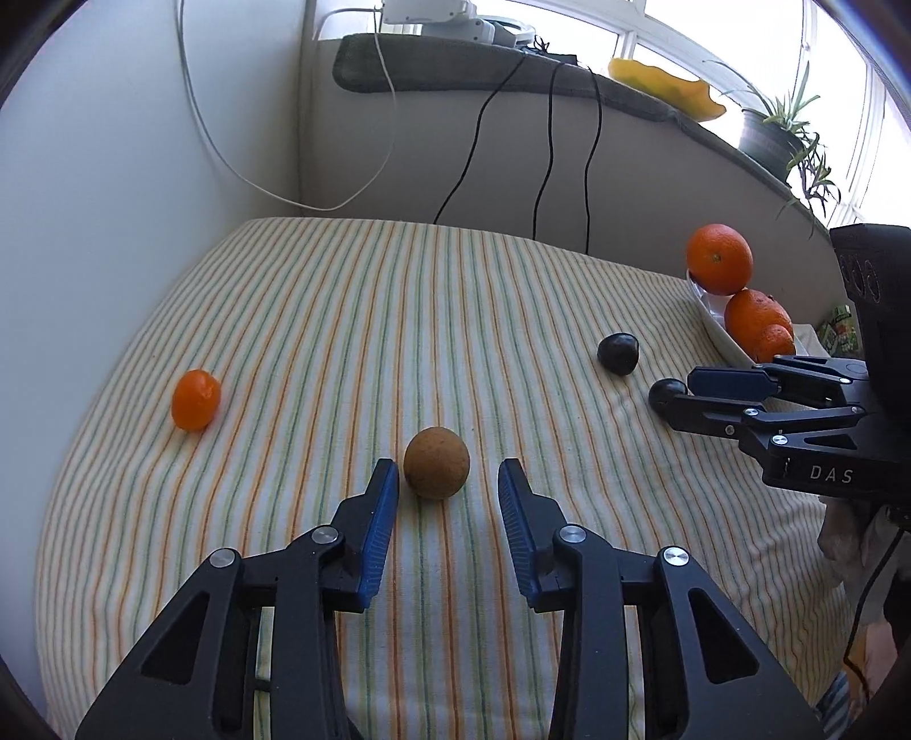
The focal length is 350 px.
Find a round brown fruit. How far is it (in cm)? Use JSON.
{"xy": [437, 463], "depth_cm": 11.8}
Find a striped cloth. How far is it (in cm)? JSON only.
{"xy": [341, 319], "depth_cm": 18.7}
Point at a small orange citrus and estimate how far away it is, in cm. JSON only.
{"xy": [195, 399], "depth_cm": 12.2}
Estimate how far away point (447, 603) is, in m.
0.10
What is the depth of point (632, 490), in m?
0.14
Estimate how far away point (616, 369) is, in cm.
18.7
